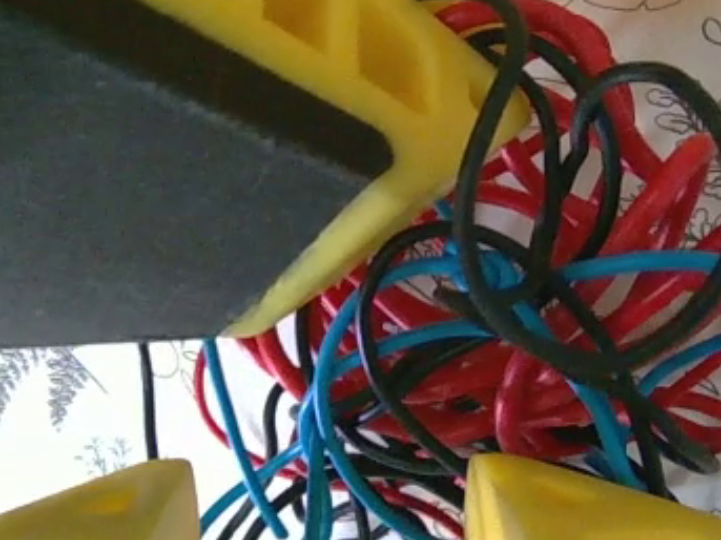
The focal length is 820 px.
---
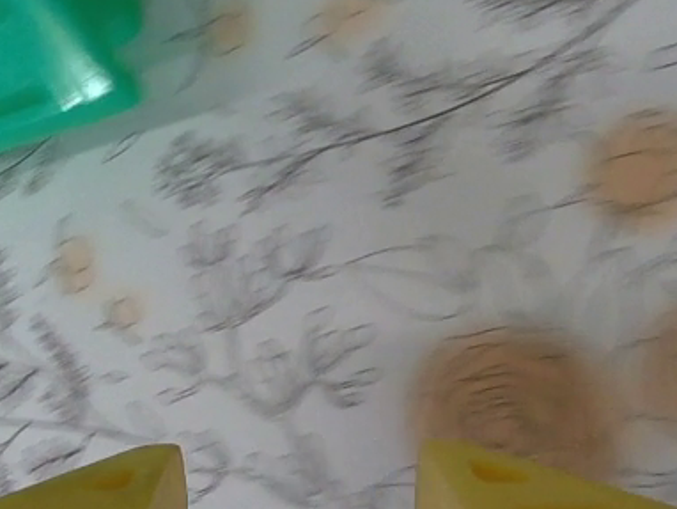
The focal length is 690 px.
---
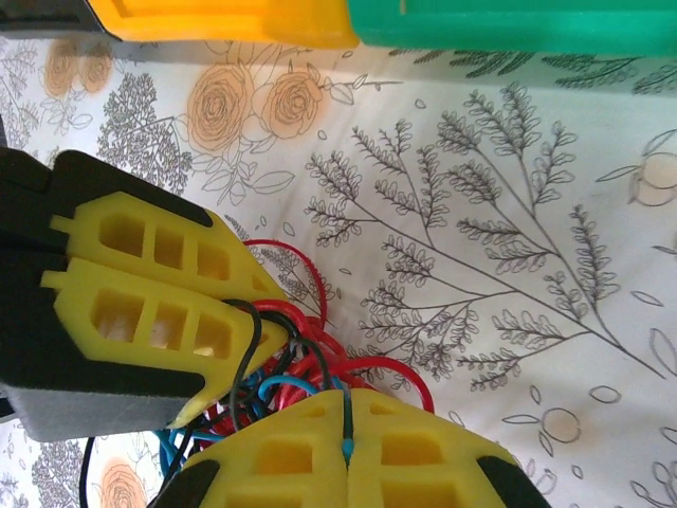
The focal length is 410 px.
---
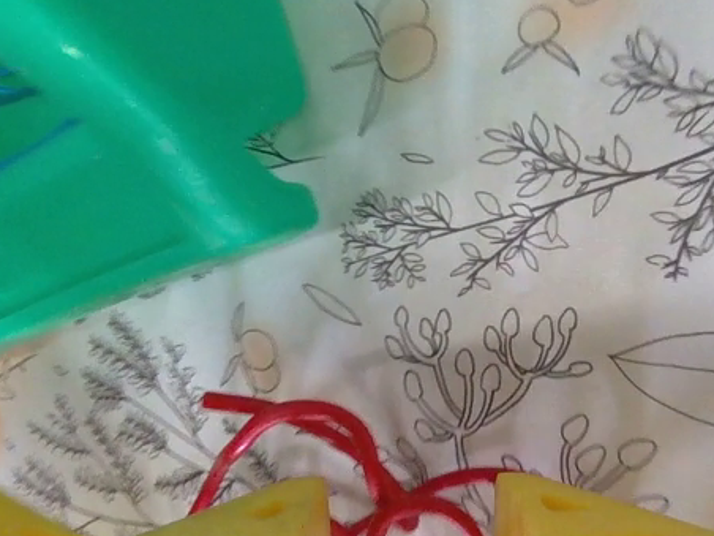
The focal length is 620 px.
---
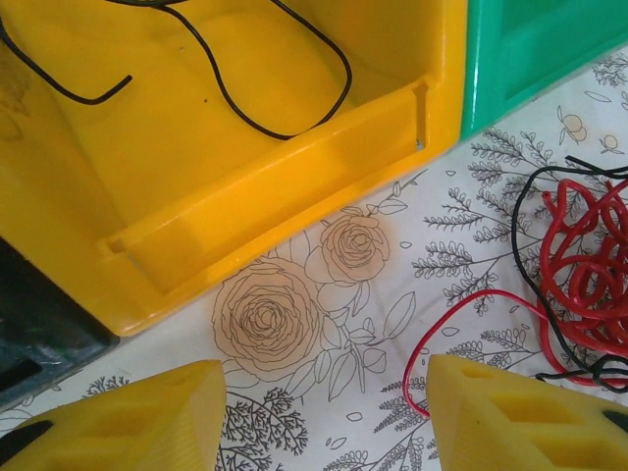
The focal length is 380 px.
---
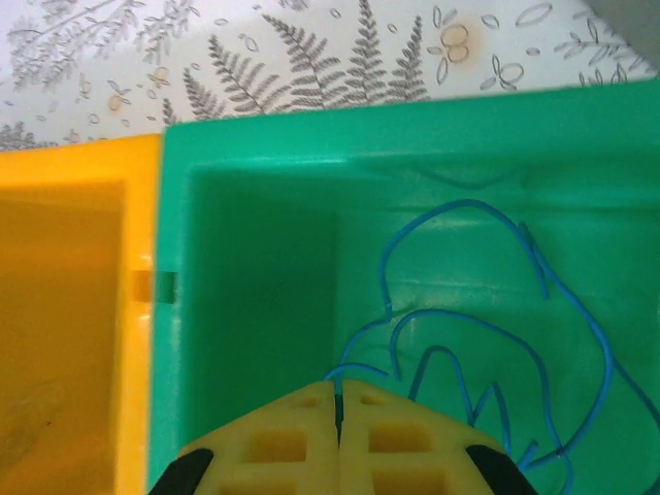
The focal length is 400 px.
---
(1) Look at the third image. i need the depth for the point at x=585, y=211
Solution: 10.8 cm
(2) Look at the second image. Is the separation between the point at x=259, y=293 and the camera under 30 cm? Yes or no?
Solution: yes
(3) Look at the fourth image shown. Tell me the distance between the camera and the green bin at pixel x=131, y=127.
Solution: 7.1 cm
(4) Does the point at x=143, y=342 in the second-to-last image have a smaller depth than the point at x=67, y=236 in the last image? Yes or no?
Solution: yes
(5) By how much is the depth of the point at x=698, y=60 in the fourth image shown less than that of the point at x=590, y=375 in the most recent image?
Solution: 3.7 cm
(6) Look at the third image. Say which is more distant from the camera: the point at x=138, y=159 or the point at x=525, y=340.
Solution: the point at x=138, y=159
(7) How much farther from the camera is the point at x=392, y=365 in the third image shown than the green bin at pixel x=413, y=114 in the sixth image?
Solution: 6.0 cm
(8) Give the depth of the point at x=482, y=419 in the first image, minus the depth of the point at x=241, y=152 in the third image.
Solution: -6.6 cm
